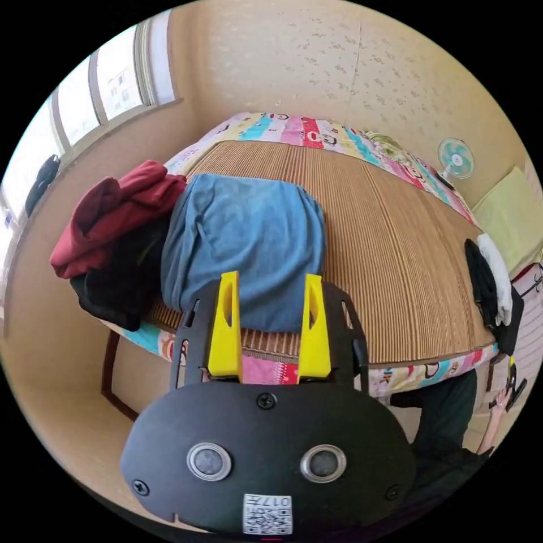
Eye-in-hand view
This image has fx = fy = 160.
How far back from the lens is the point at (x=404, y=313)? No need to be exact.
The depth is 25 centimeters.
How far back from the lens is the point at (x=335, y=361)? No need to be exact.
The depth is 7 centimeters.
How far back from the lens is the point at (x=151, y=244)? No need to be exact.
The depth is 21 centimeters.
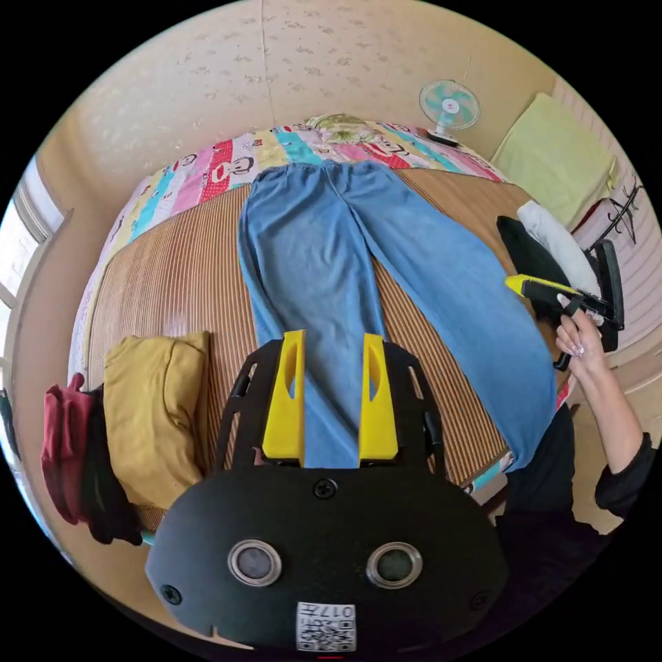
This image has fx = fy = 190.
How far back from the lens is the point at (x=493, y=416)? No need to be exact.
The depth is 21 centimeters.
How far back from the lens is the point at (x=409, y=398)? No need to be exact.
The depth is 8 centimeters.
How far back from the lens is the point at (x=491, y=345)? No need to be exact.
The depth is 25 centimeters.
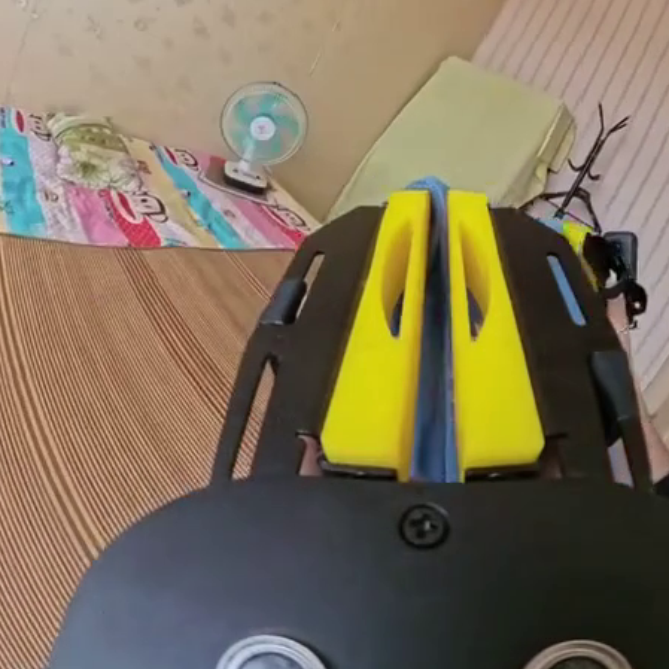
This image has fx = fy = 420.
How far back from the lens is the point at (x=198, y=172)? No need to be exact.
The depth is 146 centimeters.
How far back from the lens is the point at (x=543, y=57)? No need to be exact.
The depth is 178 centimeters.
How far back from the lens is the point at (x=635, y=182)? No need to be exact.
The depth is 168 centimeters.
